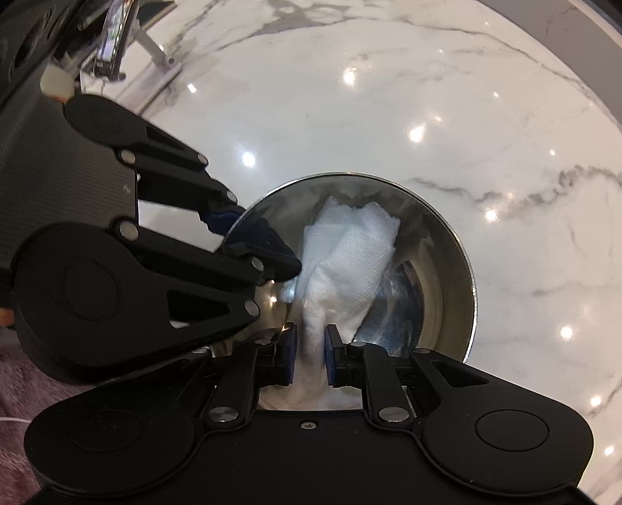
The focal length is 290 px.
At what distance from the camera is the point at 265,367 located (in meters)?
0.091

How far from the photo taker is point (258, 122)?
28.9cm

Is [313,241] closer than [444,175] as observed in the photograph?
Yes

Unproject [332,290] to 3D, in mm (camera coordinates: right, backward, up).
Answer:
(12, -144, -14)

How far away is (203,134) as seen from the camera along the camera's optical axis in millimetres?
299

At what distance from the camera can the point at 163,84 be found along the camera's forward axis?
0.338m

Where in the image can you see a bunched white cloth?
(350, 253)

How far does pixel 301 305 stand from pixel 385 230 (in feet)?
0.190

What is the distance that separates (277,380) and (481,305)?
0.203 m

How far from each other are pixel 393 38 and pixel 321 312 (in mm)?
368

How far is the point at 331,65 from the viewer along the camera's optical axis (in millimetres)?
292

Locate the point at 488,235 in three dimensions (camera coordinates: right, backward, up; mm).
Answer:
(163, -228, 23)

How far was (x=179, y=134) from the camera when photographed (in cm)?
30.6

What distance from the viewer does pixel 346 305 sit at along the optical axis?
0.482ft

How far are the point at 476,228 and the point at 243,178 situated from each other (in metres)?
0.227

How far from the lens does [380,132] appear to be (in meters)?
0.264

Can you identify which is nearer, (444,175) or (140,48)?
(444,175)

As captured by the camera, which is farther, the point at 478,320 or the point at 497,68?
the point at 497,68
